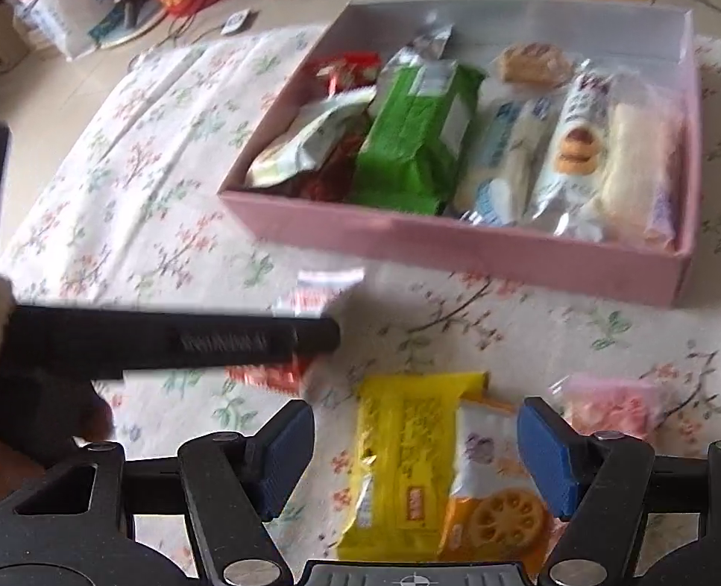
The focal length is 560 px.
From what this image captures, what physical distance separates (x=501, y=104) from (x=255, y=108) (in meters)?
0.199

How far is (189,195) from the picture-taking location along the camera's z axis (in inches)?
15.30

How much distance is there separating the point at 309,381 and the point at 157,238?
177mm

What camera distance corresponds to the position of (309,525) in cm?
24.1

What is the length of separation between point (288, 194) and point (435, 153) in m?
0.083

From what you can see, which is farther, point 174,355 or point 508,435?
point 508,435

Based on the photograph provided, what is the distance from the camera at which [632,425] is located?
0.626 feet

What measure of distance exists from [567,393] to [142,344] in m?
0.161

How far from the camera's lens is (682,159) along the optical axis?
244 millimetres

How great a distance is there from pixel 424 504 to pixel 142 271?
257 millimetres

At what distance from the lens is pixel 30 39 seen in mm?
1753

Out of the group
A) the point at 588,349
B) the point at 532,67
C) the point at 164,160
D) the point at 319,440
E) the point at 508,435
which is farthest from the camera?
the point at 164,160

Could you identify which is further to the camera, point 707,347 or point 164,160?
point 164,160

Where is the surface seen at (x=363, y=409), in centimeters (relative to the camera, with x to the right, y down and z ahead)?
(0.1, 5.2, 24.4)

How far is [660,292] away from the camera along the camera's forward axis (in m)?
0.223

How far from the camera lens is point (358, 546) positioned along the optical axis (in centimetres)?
21.5

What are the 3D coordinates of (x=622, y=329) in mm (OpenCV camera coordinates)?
(120, 17, 235)

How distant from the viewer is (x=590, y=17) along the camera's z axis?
0.309 m

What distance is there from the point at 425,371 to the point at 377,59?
0.205 m

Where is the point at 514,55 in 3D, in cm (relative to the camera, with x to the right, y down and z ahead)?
(9.1, -14.3, 30.5)

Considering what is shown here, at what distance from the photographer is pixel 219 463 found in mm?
85

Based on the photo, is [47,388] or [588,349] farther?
[588,349]

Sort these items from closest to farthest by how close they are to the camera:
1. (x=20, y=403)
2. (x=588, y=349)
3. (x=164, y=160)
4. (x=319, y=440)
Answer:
(x=20, y=403)
(x=588, y=349)
(x=319, y=440)
(x=164, y=160)
